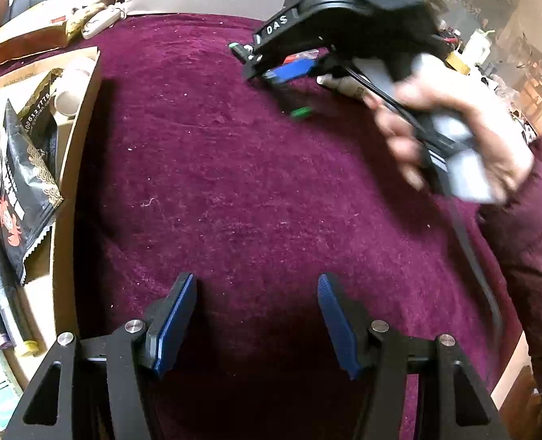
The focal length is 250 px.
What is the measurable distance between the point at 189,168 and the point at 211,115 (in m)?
0.061

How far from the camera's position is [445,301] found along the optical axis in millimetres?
172

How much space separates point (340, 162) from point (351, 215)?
0.053 metres

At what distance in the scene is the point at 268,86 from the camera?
233 millimetres

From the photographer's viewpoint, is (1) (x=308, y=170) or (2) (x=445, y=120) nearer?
(2) (x=445, y=120)

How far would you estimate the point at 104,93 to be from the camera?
0.166m

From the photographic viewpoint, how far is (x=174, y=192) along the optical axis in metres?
0.144

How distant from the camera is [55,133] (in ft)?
0.367

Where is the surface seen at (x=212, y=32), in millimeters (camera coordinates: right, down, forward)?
(-81, -275, 278)

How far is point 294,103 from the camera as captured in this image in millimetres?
229

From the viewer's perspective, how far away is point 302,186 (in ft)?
0.583

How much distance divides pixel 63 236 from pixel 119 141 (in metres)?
0.091

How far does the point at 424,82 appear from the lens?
10.4 cm

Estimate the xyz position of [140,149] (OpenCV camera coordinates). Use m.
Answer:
(-0.091, -0.049, 0.151)

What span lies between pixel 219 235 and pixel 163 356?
0.276ft

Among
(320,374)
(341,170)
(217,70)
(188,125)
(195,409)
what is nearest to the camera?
(195,409)

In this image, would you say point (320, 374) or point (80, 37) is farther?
point (80, 37)

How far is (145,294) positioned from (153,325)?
4.5 cm

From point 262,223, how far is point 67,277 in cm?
11.6

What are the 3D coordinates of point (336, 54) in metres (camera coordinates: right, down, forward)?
(0.050, -0.121, 0.149)

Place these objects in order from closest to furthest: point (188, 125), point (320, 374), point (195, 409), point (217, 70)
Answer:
point (195, 409), point (320, 374), point (188, 125), point (217, 70)

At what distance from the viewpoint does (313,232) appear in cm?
16.2

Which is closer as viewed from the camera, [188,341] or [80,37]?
[188,341]
